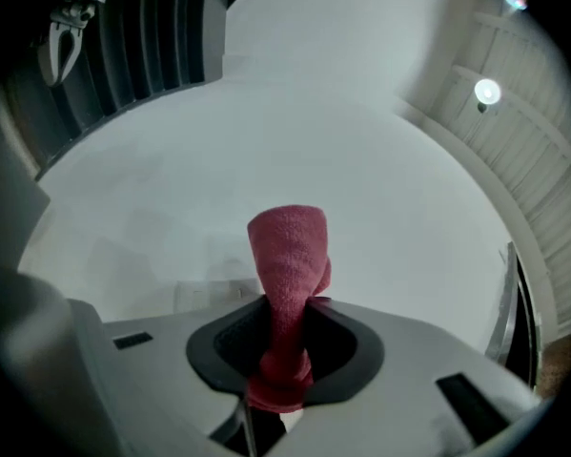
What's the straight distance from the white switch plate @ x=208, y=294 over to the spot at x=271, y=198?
13.5 cm
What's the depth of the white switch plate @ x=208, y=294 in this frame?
11.7 cm
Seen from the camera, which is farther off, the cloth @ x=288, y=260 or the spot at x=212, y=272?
the spot at x=212, y=272
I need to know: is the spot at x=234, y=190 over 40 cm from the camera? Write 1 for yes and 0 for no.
0
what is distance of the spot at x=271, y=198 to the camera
19.1 cm
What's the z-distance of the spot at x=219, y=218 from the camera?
16.5 cm
